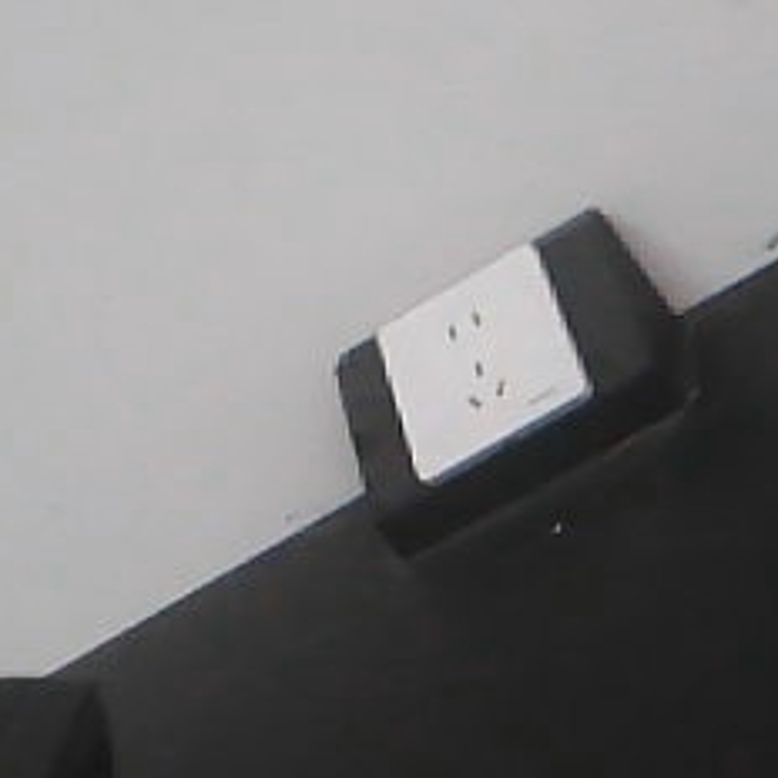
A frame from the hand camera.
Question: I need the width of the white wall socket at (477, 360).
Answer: 8.6 cm

